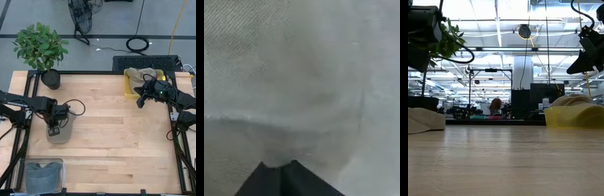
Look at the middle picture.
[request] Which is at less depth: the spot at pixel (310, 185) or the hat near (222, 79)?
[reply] The spot at pixel (310, 185).
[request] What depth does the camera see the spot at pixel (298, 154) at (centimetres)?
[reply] 12.8 cm.
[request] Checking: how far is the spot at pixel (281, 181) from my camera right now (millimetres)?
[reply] 89 mm.
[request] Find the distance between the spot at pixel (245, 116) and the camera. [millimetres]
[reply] 115 mm.
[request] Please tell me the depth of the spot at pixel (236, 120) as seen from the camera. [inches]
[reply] 4.5 in.
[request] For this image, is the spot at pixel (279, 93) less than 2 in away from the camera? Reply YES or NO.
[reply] NO.
